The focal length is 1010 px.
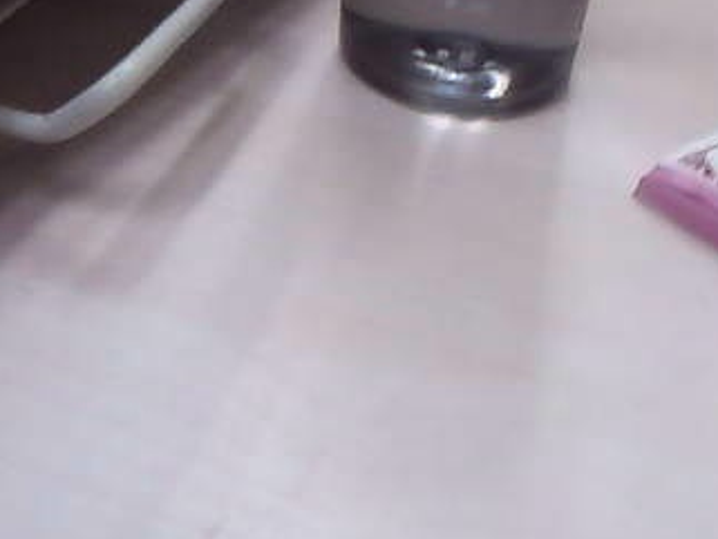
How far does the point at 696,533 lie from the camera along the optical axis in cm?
18.0

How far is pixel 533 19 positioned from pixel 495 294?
8.9cm

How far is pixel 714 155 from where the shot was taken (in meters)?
0.269

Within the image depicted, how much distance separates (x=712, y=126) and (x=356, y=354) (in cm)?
15.0

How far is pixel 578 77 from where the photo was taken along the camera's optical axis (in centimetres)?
31.4

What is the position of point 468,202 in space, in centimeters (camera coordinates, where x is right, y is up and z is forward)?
(2.8, 1.7, 25.7)

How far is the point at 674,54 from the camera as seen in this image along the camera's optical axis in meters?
0.332

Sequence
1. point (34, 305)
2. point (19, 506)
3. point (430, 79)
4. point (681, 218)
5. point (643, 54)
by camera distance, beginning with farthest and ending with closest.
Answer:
point (643, 54) > point (430, 79) > point (681, 218) > point (34, 305) > point (19, 506)

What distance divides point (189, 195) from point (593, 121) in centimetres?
11.9

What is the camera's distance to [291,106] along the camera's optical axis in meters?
0.284

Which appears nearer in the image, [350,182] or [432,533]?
[432,533]

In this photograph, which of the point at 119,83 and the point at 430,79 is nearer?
the point at 119,83

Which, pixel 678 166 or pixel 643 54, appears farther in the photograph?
pixel 643 54

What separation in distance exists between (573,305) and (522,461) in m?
0.051

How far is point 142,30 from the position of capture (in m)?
0.303

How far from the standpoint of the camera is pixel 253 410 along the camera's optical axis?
0.196m

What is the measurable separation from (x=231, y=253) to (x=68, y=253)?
3.4 cm

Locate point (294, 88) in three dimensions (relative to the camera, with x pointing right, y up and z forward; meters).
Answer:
(-0.018, 0.050, 0.291)

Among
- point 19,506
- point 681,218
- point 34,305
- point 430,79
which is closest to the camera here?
point 19,506

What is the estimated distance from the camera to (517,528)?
0.177m

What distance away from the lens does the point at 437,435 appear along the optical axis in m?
0.194

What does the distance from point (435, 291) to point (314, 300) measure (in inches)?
1.08

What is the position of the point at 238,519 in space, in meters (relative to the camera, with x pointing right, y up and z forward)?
(-0.021, -0.044, 0.175)
